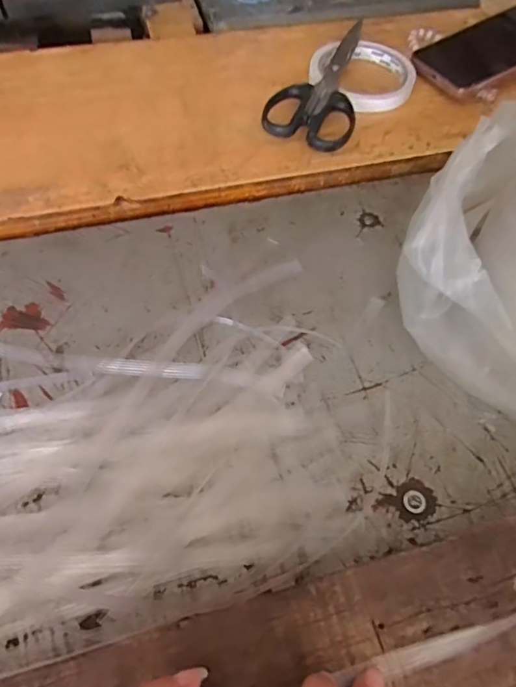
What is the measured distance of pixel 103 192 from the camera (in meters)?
0.374

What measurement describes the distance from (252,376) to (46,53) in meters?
0.382

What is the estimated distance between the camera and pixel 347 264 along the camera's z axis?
1.186 ft

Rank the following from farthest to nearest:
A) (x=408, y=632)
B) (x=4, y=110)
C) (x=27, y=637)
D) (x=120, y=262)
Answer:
1. (x=4, y=110)
2. (x=120, y=262)
3. (x=27, y=637)
4. (x=408, y=632)

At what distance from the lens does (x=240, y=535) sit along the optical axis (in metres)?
0.257

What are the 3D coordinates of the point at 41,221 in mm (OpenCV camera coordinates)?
(-158, -89, 363)

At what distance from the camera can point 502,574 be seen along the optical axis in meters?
0.213

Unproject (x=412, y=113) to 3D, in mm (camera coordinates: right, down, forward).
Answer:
(136, -203, 436)

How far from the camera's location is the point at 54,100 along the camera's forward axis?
0.427 m

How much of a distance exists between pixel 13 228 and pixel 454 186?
0.298m

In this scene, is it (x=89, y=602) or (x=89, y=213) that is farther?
(x=89, y=213)

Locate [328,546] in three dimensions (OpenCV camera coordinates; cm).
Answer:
(3.7, 10.6, 25.8)

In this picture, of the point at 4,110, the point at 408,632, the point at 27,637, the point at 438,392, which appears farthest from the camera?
the point at 4,110

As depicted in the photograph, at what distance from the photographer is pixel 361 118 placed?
0.432 m

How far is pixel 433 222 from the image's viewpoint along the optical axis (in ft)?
0.924

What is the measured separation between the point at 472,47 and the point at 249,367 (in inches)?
17.53

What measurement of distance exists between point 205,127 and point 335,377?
243 mm

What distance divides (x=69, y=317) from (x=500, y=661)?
29.4 cm

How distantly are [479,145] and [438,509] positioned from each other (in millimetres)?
201

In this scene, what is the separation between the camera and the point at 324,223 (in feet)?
1.248

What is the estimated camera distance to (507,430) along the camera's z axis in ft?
0.983

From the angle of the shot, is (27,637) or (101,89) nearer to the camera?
(27,637)

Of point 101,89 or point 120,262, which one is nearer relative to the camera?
point 120,262
